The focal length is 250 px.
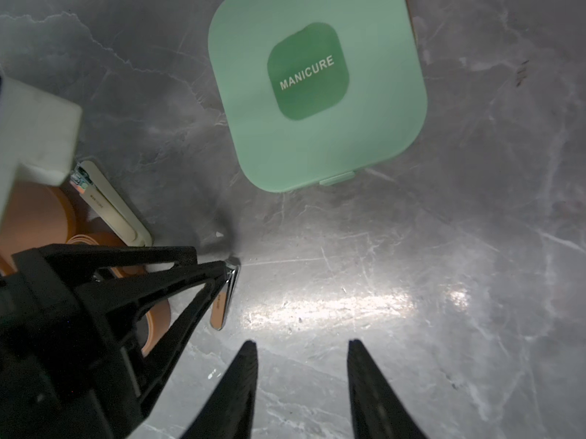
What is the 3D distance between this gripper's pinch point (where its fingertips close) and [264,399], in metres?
0.139

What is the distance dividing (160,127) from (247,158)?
0.092 m

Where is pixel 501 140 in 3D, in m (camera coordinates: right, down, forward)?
(0.115, -0.041, 0.138)

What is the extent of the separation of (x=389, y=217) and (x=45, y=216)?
27.9 cm

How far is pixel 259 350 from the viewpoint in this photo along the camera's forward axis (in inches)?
7.71

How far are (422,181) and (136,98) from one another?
215mm

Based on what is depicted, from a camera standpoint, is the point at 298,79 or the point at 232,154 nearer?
the point at 298,79

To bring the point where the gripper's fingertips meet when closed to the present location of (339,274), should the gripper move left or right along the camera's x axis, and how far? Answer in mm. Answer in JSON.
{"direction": "right", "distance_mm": 33}

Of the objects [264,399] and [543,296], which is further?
[264,399]

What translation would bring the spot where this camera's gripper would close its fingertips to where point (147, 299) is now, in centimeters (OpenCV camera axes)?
(-6.9, -1.4, 2.2)

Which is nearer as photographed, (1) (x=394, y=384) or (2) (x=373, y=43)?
(2) (x=373, y=43)

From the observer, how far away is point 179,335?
13.6 centimetres

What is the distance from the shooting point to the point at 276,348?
0.192 m

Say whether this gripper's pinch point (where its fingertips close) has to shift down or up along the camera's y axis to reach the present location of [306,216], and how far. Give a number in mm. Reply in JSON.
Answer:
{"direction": "up", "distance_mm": 52}

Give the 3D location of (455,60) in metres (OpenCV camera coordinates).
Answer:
(0.090, -0.082, 0.137)

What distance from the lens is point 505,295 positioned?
0.489 ft

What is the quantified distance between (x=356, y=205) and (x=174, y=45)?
0.168 metres

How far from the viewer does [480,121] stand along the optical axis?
13.9 centimetres

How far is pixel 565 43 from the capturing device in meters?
0.126

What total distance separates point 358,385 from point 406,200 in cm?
11.1

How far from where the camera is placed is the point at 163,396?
0.228m

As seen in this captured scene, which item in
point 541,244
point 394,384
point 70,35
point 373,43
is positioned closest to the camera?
point 373,43

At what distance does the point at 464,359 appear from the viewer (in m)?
0.160

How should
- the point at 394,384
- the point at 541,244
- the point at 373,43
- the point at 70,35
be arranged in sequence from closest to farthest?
the point at 373,43
the point at 541,244
the point at 394,384
the point at 70,35

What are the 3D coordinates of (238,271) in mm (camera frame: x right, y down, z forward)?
(-42, 37, 190)

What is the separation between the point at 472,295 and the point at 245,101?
174 mm

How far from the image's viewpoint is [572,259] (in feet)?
0.456
